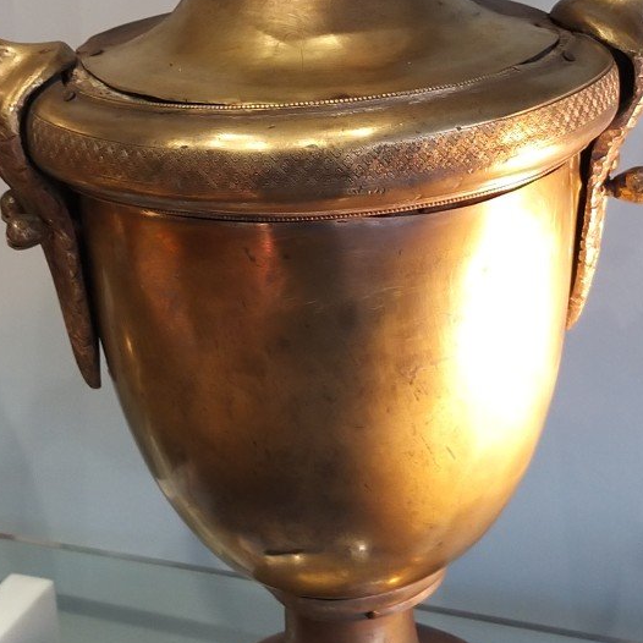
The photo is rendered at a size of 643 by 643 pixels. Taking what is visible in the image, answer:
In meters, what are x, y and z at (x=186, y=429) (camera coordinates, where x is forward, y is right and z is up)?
(0.63, -0.06, -0.04)

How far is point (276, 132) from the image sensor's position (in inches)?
21.3

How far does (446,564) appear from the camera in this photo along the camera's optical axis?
2.27 feet

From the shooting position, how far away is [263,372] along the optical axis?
597mm

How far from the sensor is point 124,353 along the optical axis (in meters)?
0.64

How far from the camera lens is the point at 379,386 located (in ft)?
1.96

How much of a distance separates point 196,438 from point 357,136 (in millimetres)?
158

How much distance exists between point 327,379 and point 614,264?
1.05 ft

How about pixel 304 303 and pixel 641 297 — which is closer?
pixel 304 303

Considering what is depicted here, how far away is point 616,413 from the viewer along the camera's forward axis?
0.90 meters

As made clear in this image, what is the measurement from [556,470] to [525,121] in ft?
1.31

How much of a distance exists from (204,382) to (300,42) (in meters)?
0.14

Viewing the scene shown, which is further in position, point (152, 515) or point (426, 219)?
point (152, 515)

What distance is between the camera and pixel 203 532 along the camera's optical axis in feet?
2.25

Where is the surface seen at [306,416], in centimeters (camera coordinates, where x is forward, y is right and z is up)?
(60, -1, -4)

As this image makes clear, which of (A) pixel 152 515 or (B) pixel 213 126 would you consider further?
(A) pixel 152 515

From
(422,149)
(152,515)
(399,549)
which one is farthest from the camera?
(152,515)

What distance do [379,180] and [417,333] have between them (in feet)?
0.24

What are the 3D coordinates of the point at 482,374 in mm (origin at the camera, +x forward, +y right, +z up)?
(616, 64, -21)

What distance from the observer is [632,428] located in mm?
899

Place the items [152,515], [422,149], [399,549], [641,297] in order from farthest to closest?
[152,515], [641,297], [399,549], [422,149]

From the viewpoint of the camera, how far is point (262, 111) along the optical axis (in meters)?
0.55

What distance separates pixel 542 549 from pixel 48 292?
0.35 meters
